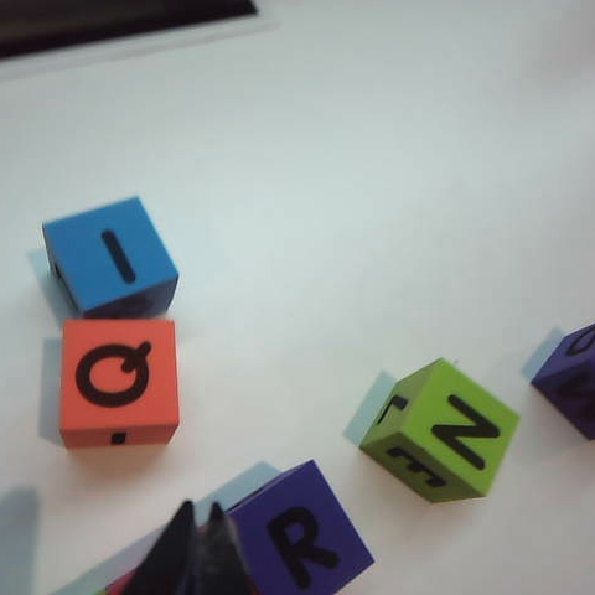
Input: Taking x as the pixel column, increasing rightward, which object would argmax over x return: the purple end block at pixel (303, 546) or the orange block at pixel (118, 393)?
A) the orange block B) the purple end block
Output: B)
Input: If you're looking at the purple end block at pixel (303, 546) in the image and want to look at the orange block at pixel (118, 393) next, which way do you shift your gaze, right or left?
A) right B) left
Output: B)
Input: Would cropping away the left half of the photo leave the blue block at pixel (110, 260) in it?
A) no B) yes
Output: A)
